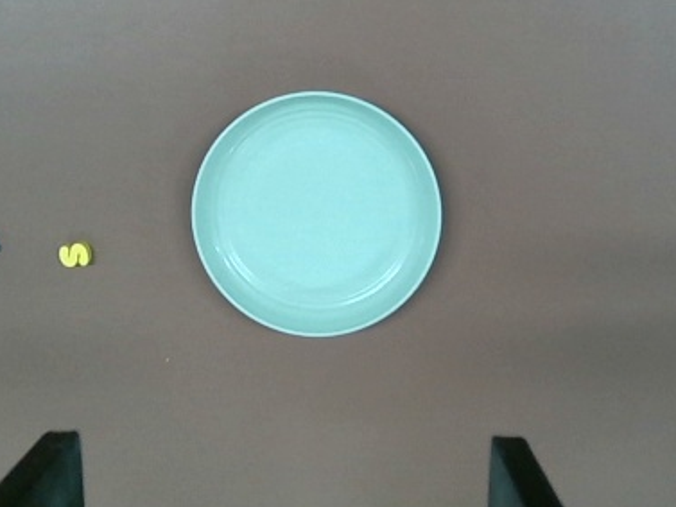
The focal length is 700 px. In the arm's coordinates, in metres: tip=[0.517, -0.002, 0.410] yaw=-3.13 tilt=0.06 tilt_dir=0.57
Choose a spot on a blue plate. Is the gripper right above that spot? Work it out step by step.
Blue plate: pixel (316, 214)
Going straight down, the gripper lands at: (344, 200)
Offset right in the picture ~ -0.022 m
Offset up in the picture ~ -0.012 m
Picture right, in the arm's axes = (cos(yaw), sin(yaw)) = (cos(-3.13), sin(-3.13)) = (-1.000, -0.012)
Picture up, in the arm's axes = (-sin(yaw), cos(yaw)) = (0.012, -1.000)
Move = offset right * picture right + offset up * picture up = -0.022 * (-1.000, -0.012) + (-0.012) * (0.012, -1.000) = (0.022, 0.012) m
New position = tip + move = (0.517, -0.002) + (0.022, 0.012) = (0.539, 0.010) m
Length of the move = sqrt(0.022**2 + 0.012**2) = 0.025 m
Lined up (within 0.02 m)? 0.025 >= 0.02, so no
